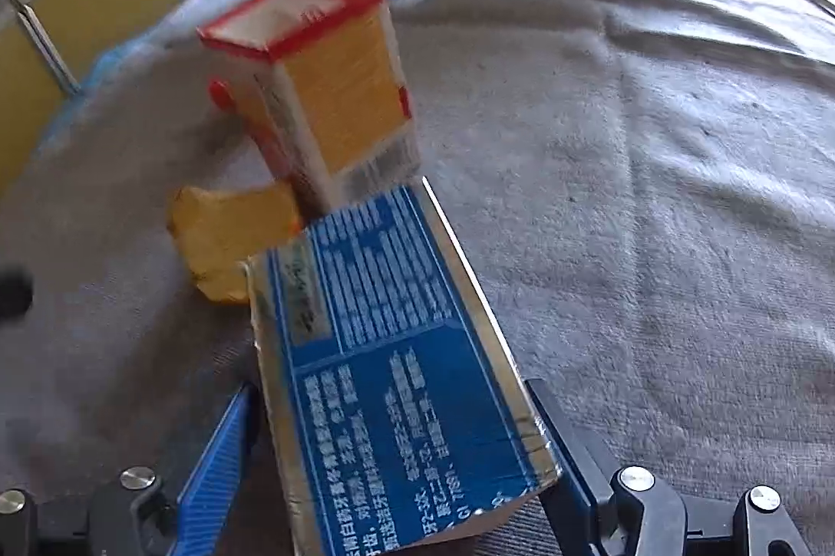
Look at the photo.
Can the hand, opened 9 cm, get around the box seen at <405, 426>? yep
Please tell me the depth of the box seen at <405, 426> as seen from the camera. about 9.1 cm
